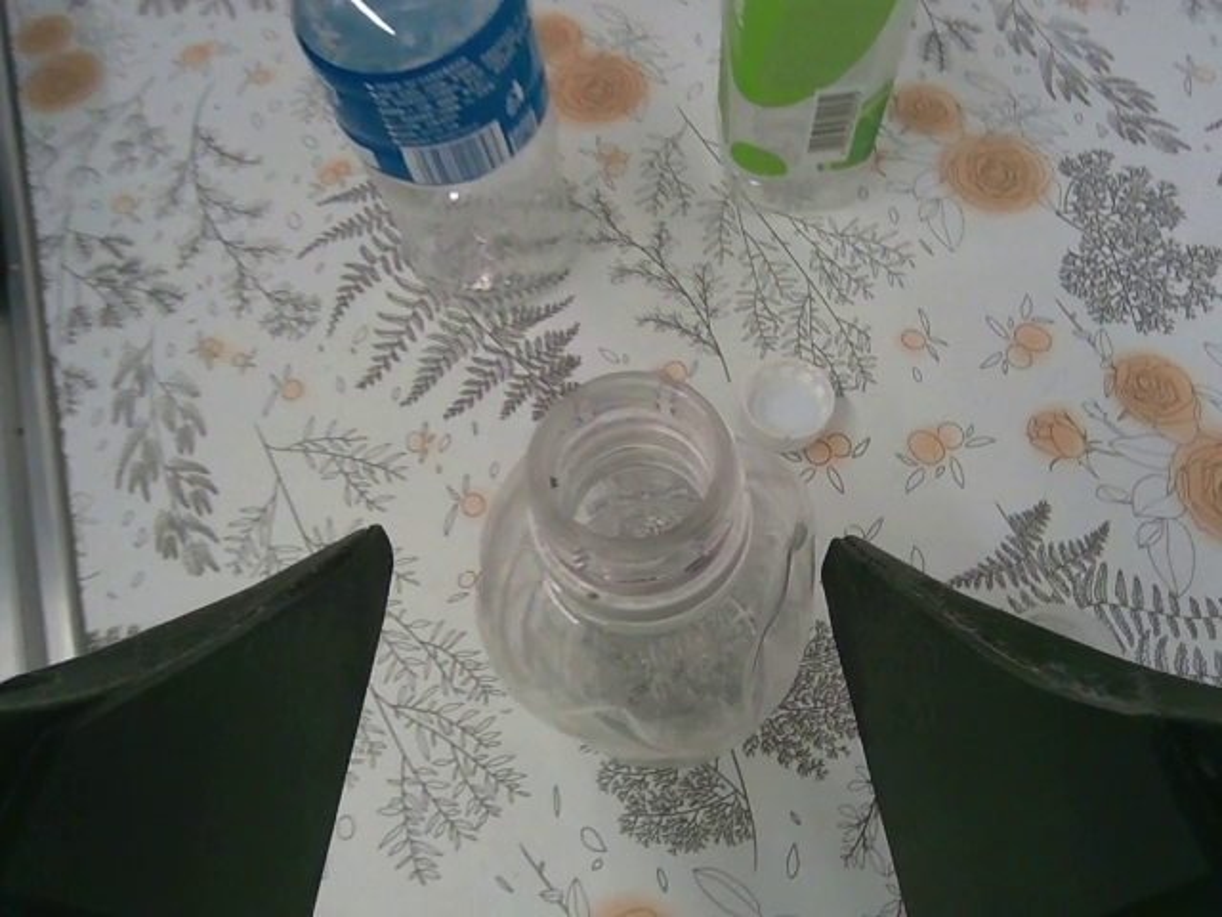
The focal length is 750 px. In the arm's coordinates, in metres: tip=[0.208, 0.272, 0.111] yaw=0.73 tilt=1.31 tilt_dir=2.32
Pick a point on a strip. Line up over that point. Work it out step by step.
Strip: pixel (29, 478)
Going straight down, the gripper lands at: (633, 649)
Offset right in the image ≈ -0.229 m
Offset up in the image ≈ 0.067 m
Image right, in the arm's axes = (cos(yaw), sin(yaw)) = (cos(0.73), sin(0.73)) = (0.745, 0.667)
Image up, in the arm's axes = (-sin(yaw), cos(yaw)) = (-0.667, 0.745)
Move = offset right × image right + offset up × image up = -0.229 × (0.745, 0.667) + 0.067 × (-0.667, 0.745) = (-0.215, -0.103) m
Goal = tip + move = (0.208, 0.272) + (-0.215, -0.103) = (-0.007, 0.169) m
Distance to move = √((-0.215)² + (-0.103)²) = 0.238 m
Lined up to begin with (within 0.02 m)? 0.238 ≥ 0.02, so no
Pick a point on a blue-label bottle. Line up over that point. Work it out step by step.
Blue-label bottle: pixel (430, 96)
Going straight down, the gripper lands at: (633, 649)
Offset right in the image ≈ -0.047 m
Offset up in the image ≈ 0.125 m
Image right, in the arm's axes = (cos(yaw), sin(yaw)) = (cos(0.73), sin(0.73)) = (0.745, 0.667)
Image up, in the arm's axes = (-sin(yaw), cos(yaw)) = (-0.667, 0.745)
Move = offset right × image right + offset up × image up = -0.047 × (0.745, 0.667) + 0.125 × (-0.667, 0.745) = (-0.118, 0.062) m
Goal = tip + move = (0.208, 0.272) + (-0.118, 0.062) = (0.090, 0.334) m
Distance to move = √((-0.118)² + 0.062²) = 0.133 m
Lined up to begin with (within 0.02 m)? 0.133 ≥ 0.02, so no
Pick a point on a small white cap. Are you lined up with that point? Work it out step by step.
Small white cap: pixel (791, 404)
Going straight down, the gripper lands at: (633, 649)
Offset right in the image ≈ 0.058 m
Offset up in the image ≈ 0.084 m
Image right, in the arm's axes = (cos(yaw), sin(yaw)) = (cos(0.73), sin(0.73)) = (0.745, 0.667)
Image up, in the arm's axes = (-sin(yaw), cos(yaw)) = (-0.667, 0.745)
Move = offset right × image right + offset up × image up = 0.058 × (0.745, 0.667) + 0.084 × (-0.667, 0.745) = (-0.013, 0.101) m
Goal = tip + move = (0.208, 0.272) + (-0.013, 0.101) = (0.195, 0.373) m
Distance to move = √((-0.013)² + 0.101²) = 0.102 m
Lined up (within 0.02 m)? 0.102 ≥ 0.02, so no
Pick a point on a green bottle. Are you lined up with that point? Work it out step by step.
Green bottle: pixel (812, 77)
Going straight down, the gripper lands at: (633, 649)
Offset right in the image ≈ 0.063 m
Offset up in the image ≈ 0.164 m
Image right, in the arm's axes = (cos(yaw), sin(yaw)) = (cos(0.73), sin(0.73)) = (0.745, 0.667)
Image up, in the arm's axes = (-sin(yaw), cos(yaw)) = (-0.667, 0.745)
Move = offset right × image right + offset up × image up = 0.063 × (0.745, 0.667) + 0.164 × (-0.667, 0.745) = (-0.062, 0.164) m
Goal = tip + move = (0.208, 0.272) + (-0.062, 0.164) = (0.146, 0.436) m
Distance to move = √((-0.062)² + 0.164²) = 0.175 m
Lined up (within 0.02 m)? 0.175 ≥ 0.02, so no
